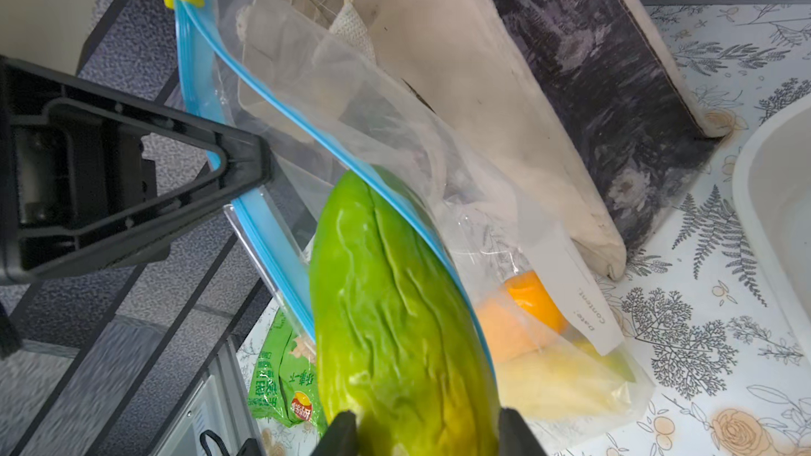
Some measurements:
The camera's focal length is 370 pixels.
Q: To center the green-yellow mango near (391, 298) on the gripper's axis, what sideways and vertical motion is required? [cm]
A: left by 0.9 centimeters, then up by 2.5 centimeters
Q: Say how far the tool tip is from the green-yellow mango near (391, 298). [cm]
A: 3.2 centimeters
